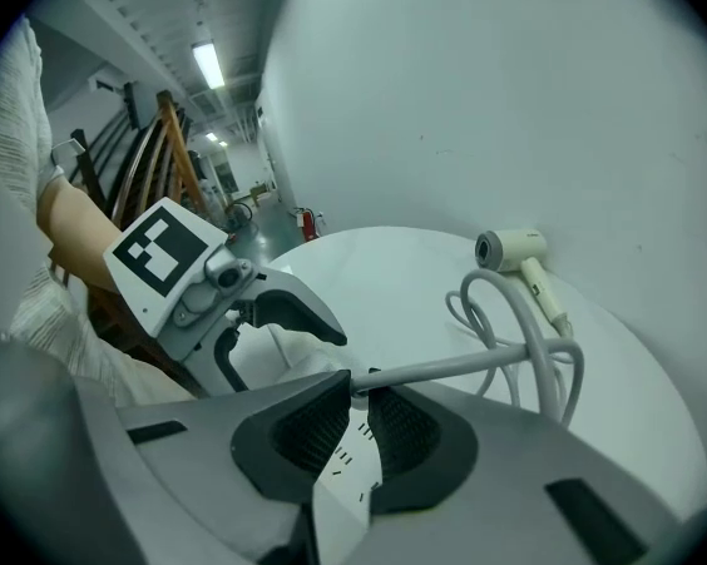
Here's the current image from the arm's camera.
From the camera, how far is the surface at (232, 168), in inches? around 127.4 inches
Find which of the surface at (334, 285) and the surface at (231, 176) lies farther from the camera. the surface at (231, 176)
how about the surface at (246, 163), is it farther than 50 inches from the camera
Yes or no? yes
